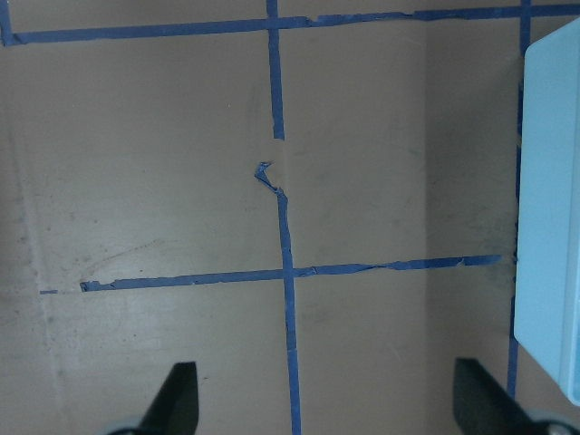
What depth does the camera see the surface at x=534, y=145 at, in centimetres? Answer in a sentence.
The range from the camera to the surface at x=534, y=145 is 38.7 centimetres.
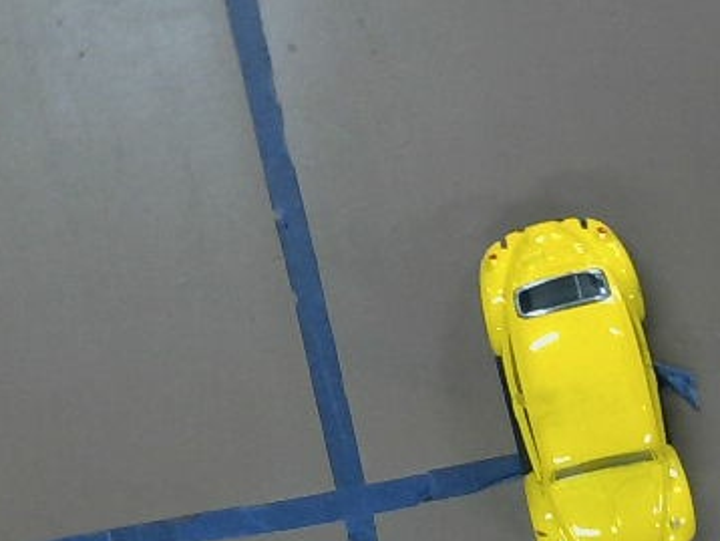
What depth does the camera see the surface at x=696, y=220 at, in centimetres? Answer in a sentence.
The range from the camera to the surface at x=696, y=220 is 28.4 centimetres.
